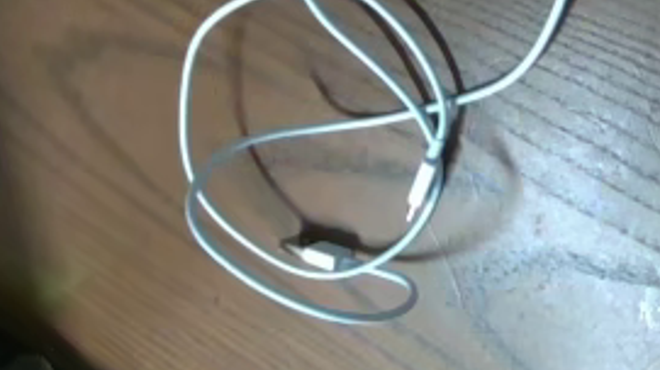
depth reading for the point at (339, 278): 0.315m.
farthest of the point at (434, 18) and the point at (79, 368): The point at (79, 368).
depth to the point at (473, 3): 0.244m.
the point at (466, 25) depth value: 0.248m.
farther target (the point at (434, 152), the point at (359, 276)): The point at (359, 276).
